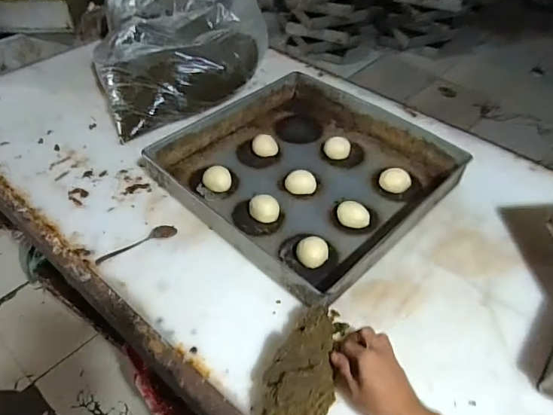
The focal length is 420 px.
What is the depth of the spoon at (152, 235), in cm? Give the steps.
Edges: (95, 259), (176, 229)
Physical span parallel to the image plane ≈ 13.8 cm
Span in the image = √((176 − 95)² + (259 − 229)²) = 86 px
Depth = focal length × physical span ÷ span in the image = 420 × 13.8 ÷ 86 = 67.4 cm
